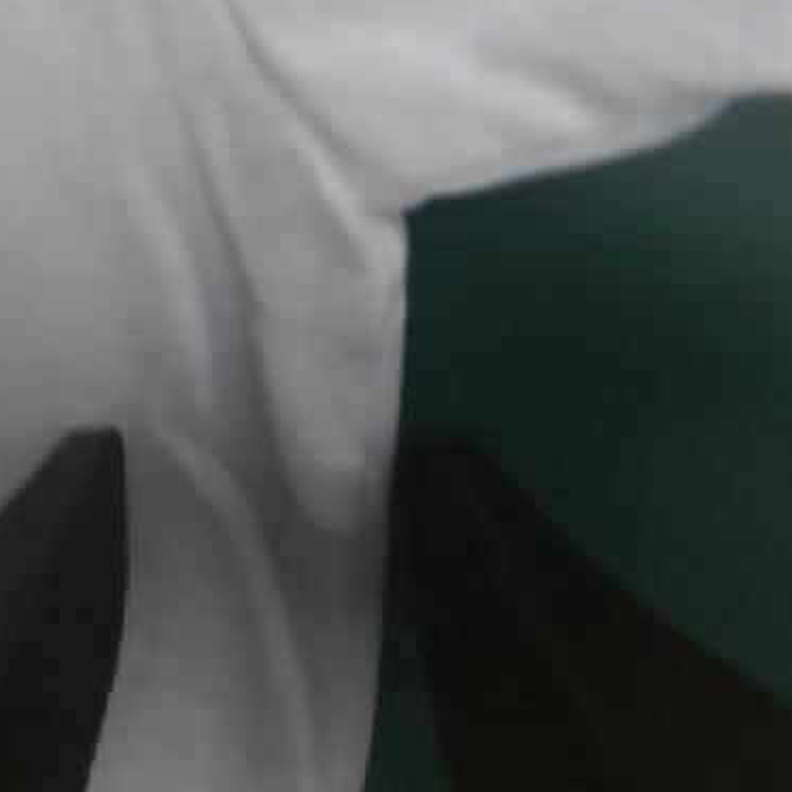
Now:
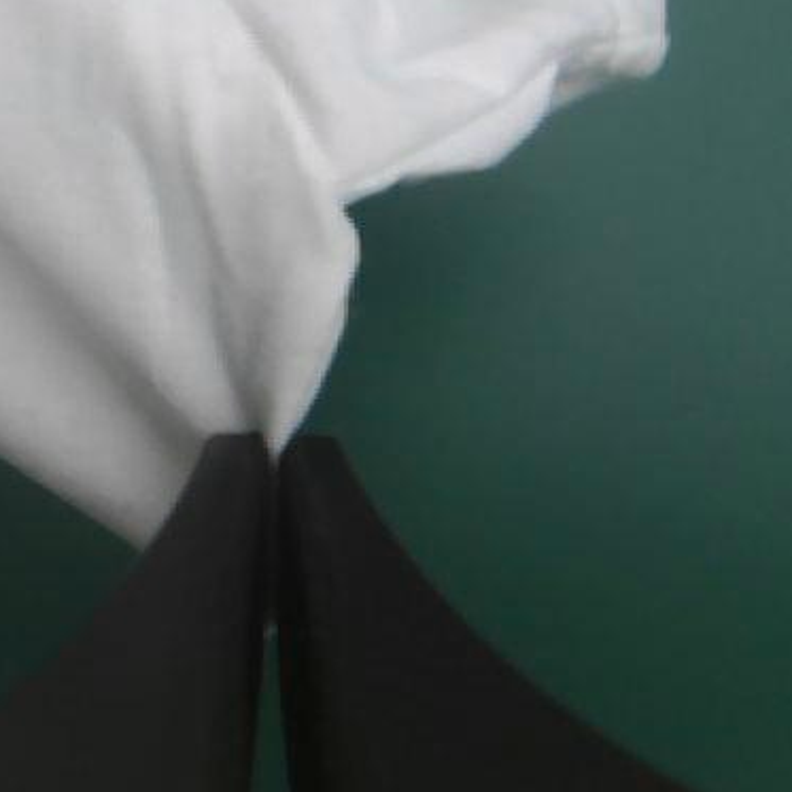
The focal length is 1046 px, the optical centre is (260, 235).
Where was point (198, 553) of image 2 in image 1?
on the gripper
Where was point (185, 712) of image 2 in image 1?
on the gripper
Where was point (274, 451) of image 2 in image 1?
on the gripper
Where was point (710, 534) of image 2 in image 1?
out of view
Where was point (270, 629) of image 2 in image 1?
on the gripper
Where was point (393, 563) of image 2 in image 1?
on the gripper
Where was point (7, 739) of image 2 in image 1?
on the gripper
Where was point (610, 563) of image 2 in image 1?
out of view
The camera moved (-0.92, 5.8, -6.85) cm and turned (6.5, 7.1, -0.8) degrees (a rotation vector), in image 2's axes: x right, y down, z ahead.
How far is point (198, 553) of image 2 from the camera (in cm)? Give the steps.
Same point in image 1: it moves with the camera, so can't triangulate
Estimated depth ≈ 9.1 cm
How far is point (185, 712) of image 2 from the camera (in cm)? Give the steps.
Same point in image 1: it moves with the camera, so can't triangulate
Estimated depth ≈ 6.8 cm
